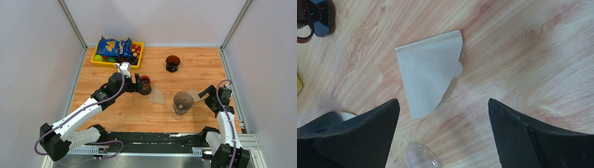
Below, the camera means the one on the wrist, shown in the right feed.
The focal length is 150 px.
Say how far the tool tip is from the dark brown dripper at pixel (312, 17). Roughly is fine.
About 0.31 m.
